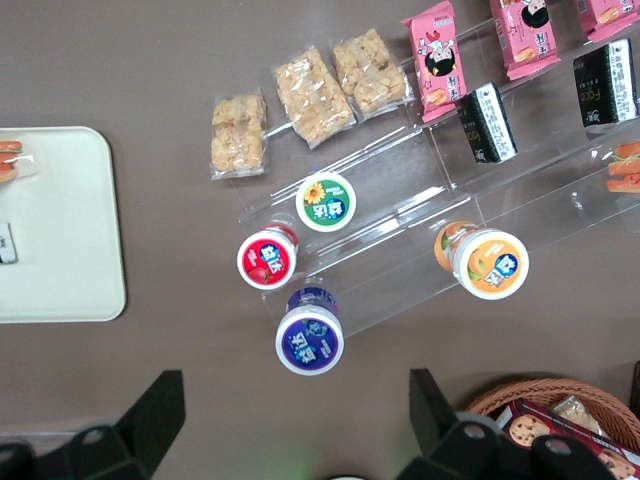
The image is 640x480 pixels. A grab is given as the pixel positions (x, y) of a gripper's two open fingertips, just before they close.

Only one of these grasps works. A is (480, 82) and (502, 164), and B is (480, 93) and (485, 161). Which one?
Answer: A

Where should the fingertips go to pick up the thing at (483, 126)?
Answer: [[468, 85], [495, 168]]

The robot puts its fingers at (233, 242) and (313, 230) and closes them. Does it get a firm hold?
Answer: No

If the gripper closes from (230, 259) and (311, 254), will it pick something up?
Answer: Yes

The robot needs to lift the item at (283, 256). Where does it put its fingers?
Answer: [[240, 233], [301, 276]]

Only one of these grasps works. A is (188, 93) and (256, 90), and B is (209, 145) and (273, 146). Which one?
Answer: B

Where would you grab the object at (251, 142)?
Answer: [[206, 136], [275, 135]]

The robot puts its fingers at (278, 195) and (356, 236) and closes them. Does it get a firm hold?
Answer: Yes

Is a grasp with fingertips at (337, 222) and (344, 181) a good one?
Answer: No

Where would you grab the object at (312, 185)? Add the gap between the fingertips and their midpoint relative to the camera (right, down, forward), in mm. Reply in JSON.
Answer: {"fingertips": [[288, 200], [363, 201]], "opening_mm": 75, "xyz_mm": [2, -39, 383]}

